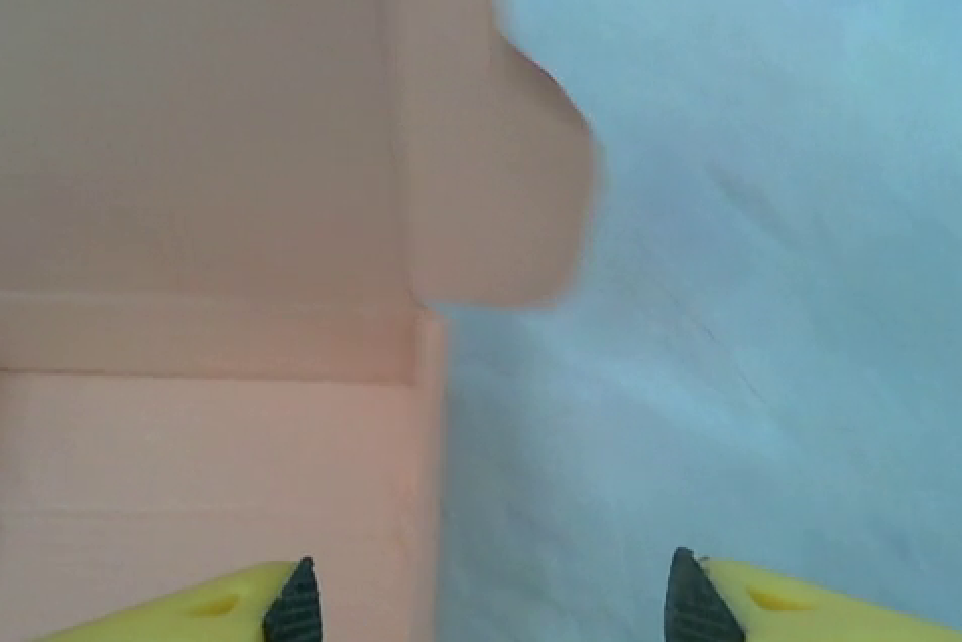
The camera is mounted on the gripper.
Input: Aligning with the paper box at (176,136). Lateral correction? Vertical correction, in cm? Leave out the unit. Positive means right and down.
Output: -6.0, -3.5
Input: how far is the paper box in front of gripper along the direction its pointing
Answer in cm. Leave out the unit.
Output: 8.0
